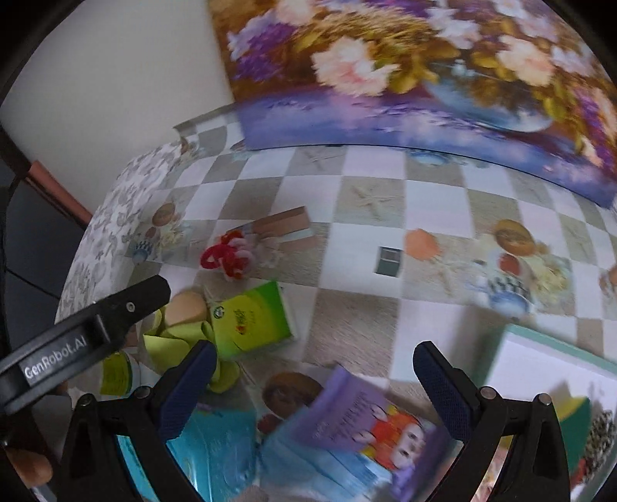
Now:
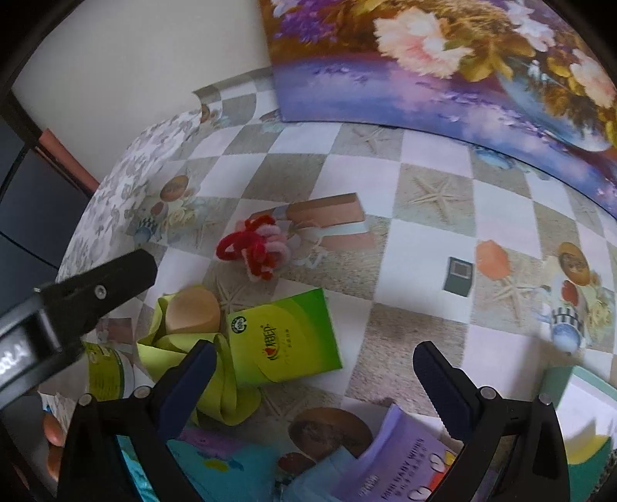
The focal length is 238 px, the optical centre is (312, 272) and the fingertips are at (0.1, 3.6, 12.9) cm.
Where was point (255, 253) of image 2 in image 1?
[227, 260]
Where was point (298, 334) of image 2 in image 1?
[260, 314]
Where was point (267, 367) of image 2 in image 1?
[239, 340]
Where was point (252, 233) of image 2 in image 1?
[225, 245]
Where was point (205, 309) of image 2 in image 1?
[195, 307]
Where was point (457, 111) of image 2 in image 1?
[391, 122]
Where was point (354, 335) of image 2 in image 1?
[305, 314]
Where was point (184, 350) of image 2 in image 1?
[180, 337]
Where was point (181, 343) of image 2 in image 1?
[177, 332]
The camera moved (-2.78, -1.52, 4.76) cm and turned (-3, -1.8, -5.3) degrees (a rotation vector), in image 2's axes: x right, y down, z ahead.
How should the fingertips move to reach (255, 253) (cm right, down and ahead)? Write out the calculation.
Match in image 1: (227, 260)
Lens distortion: too large to triangulate
Estimated depth ≈ 14.7 cm
Right of the camera = (x − centre x) × depth / focal length = (255 − 312) × 14.7 / 238 = -3.5 cm
Down from the camera = (y − centre y) × depth / focal length = (253 − 272) × 14.7 / 238 = -1.2 cm
From the fingertips = (right, down, depth) − fingertips = (-3.5, -1.2, 14.7) − (0.1, 3.6, 12.9) = (-3.6, -4.8, 1.8) cm
Between the fingers? no
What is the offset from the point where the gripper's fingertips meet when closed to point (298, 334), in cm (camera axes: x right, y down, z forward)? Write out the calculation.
Match in image 1: (260, 314)
Lens distortion: small
Without the rotation = (260, 314) rotated by (3, 1.8, 5.3) degrees = (265, 296)
Shift in y = 296 − 334 = -38 px
Pixels from centre = 296 − 272 = 24 px
Depth = (focal length × move down − pixels from centre × move ahead) / shift = (238 × (-1.52) − 24 × 4.76) / (-38) = (-361.76 − 114.24) / (-38) = -476 / (-38) = 12.5 cm
Right of the camera ≈ -0.8 cm
Down from the camera ≈ 3.4 cm
From the fingertips = (right, down, depth) − fingertips = (-0.8, 3.4, 12.5) − (0.1, 3.6, 12.9) = (-0.9, -0.2, -0.4) cm
Between the fingers? yes
